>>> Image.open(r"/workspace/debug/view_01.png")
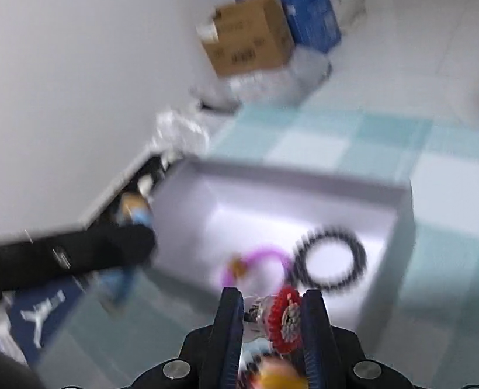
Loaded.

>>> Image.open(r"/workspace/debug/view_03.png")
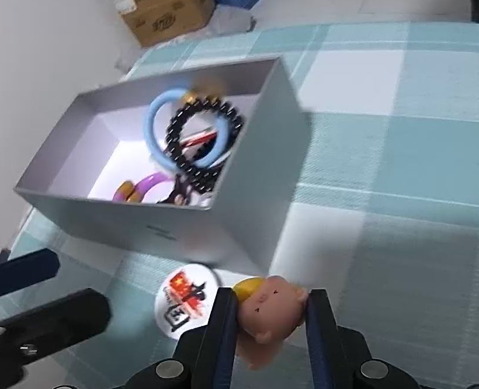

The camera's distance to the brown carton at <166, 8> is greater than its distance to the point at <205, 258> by 0.852 m.
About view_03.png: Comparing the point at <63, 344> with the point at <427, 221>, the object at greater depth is the point at <427, 221>.
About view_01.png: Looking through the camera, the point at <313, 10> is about 1.217 m away.
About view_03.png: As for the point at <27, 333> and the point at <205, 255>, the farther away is the point at <205, 255>.
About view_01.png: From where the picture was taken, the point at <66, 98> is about 0.950 m away.
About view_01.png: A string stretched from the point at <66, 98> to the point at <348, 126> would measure 0.899 m.
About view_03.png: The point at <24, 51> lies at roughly 0.884 m from the camera.
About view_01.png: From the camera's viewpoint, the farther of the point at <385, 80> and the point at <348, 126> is the point at <385, 80>.
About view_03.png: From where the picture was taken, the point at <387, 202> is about 0.172 m away.
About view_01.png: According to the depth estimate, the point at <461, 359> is 0.158 m from the camera.
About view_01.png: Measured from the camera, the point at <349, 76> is 1.188 m away.
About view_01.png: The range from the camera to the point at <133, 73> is 1.086 m.
